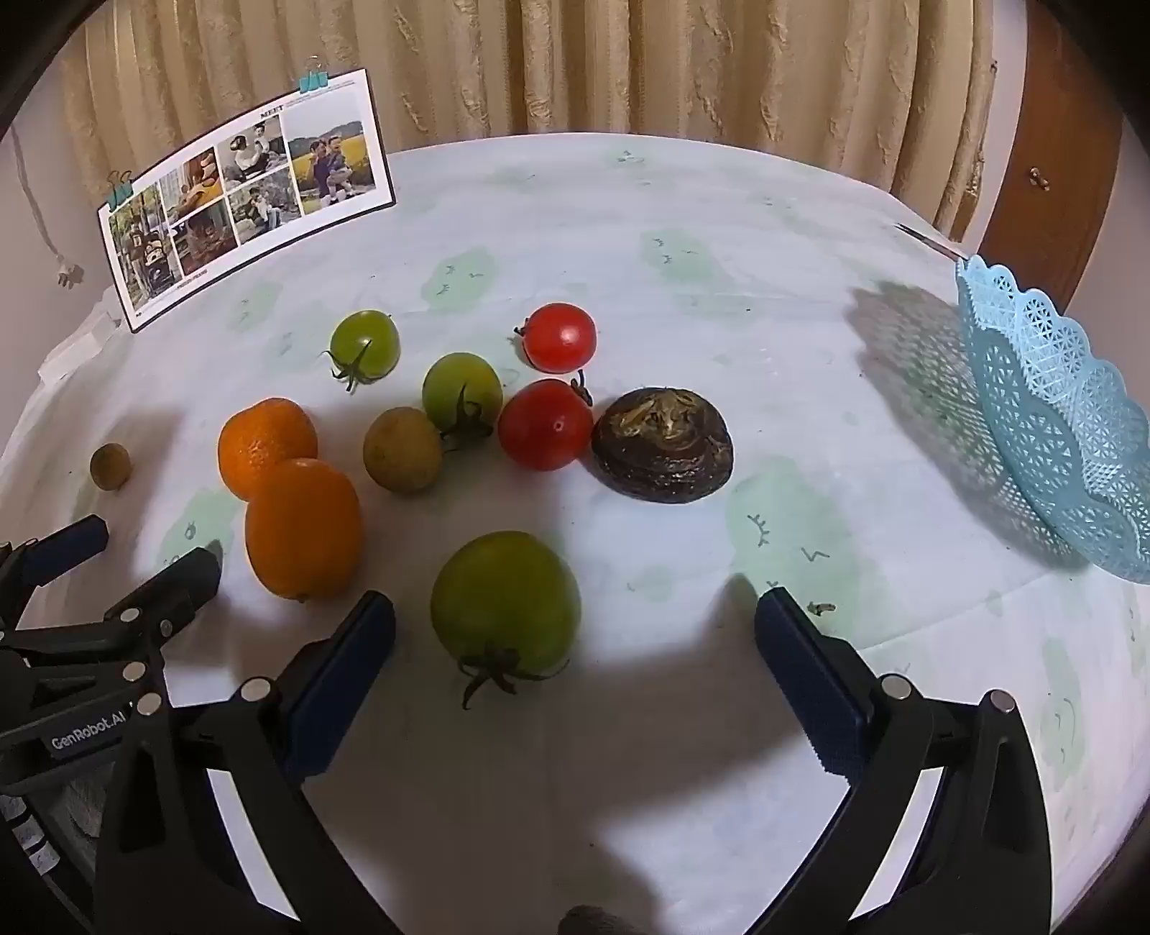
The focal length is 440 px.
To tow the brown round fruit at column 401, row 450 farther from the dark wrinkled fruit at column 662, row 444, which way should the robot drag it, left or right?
left
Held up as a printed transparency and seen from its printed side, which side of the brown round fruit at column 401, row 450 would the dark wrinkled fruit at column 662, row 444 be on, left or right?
right
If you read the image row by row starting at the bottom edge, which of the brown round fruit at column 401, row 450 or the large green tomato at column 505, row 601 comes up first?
the large green tomato
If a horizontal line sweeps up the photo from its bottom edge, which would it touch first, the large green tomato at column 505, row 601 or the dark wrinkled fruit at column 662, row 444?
the large green tomato
